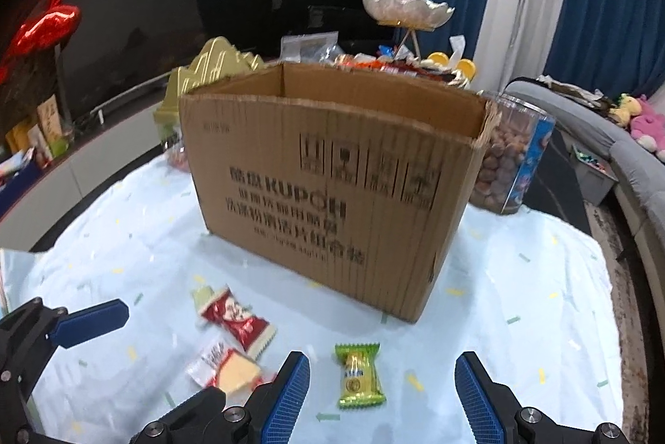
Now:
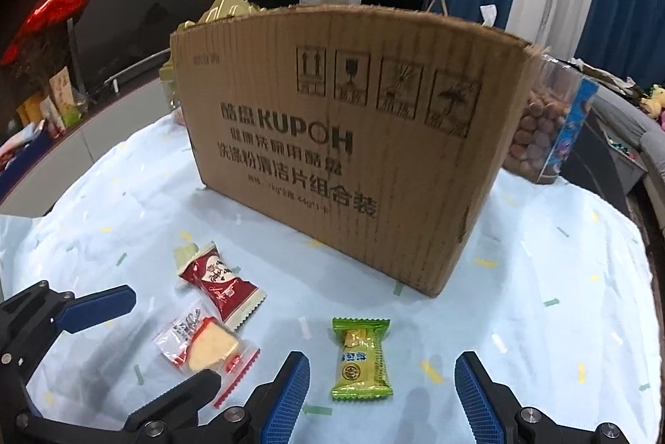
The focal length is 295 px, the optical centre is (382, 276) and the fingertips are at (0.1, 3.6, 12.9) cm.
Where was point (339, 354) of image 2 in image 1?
[342, 372]
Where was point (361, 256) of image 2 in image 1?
[352, 294]
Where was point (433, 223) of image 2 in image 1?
[409, 270]
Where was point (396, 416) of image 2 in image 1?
[390, 417]
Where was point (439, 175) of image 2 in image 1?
[412, 236]
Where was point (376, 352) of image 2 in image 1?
[371, 369]
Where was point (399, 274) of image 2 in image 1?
[384, 307]
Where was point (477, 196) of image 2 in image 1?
[440, 250]
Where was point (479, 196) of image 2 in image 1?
[441, 250]
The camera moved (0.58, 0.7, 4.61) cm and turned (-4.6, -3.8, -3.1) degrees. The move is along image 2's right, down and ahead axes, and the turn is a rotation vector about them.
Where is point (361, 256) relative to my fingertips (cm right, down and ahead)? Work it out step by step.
In image 1: (352, 294)
Lens distortion: small
Without the rotation = (352, 294) rotated by (4.6, 3.8, 3.1) degrees = (371, 269)
Shift in y = 269 - 256 = 13 px
Pixels from centre = 269 - 276 = -7 px
Depth = (focal length * move down - pixels from centre * move ahead) / shift = (295 * 0.7 - (-7) * 4.61) / 13 = (206.5 - (-32.27)) / 13 = 238.77 / 13 = 18.4 cm
Right of the camera = (x - centre x) * depth / focal length = (361 - 382) * 18.4 / 295 = -1.3 cm
Down from the camera = (y - centre y) * depth / focal length = (256 - 276) * 18.4 / 295 = -1.2 cm
From the fingertips = (right, down, depth) - fingertips = (-1.3, -1.2, 18.4) - (0.1, 3.6, 12.9) = (-1.4, -4.8, 5.5) cm
Between the fingers? no
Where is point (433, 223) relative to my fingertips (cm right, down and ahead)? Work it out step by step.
In image 1: (409, 270)
Lens distortion: small
Without the rotation = (409, 270) rotated by (4.6, 3.8, 3.1) degrees = (430, 248)
Shift in y = 248 - 223 = 25 px
Pixels from centre = 248 - 276 = -28 px
Depth = (focal length * move down - pixels from centre * move ahead) / shift = (295 * 0.7 - (-28) * 4.61) / 25 = (206.5 - (-129.08)) / 25 = 335.58 / 25 = 13.4 cm
Right of the camera = (x - centre x) * depth / focal length = (433 - 382) * 13.4 / 295 = 2.3 cm
Down from the camera = (y - centre y) * depth / focal length = (223 - 276) * 13.4 / 295 = -2.4 cm
From the fingertips = (right, down, depth) - fingertips = (2.3, -2.4, 13.4) - (0.1, 3.6, 12.9) = (2.2, -6.0, 0.5) cm
Between the fingers? no
